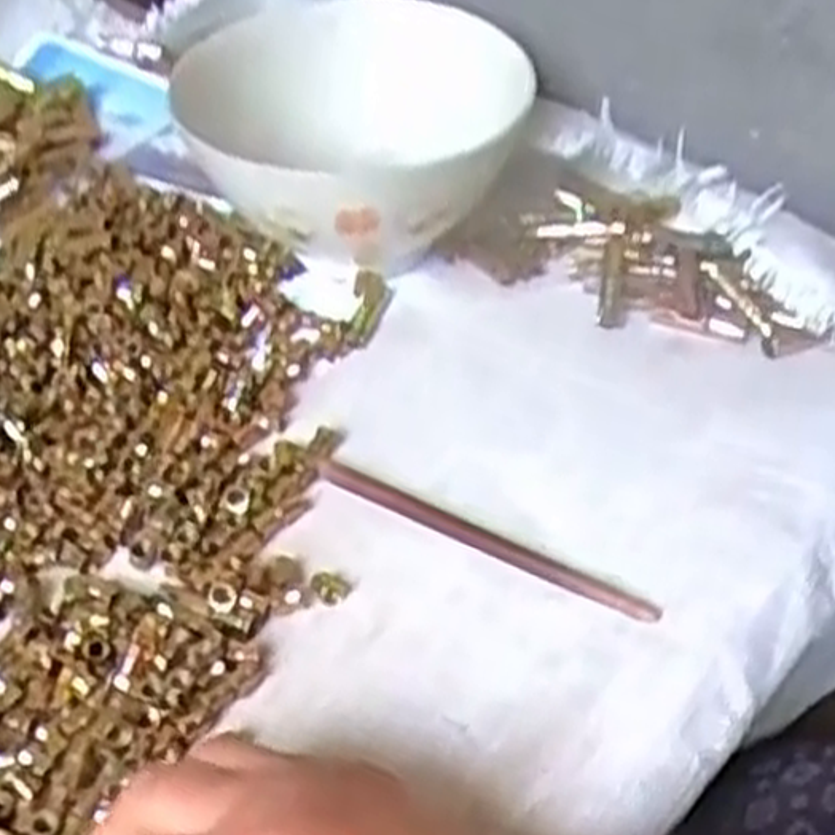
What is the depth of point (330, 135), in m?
0.506
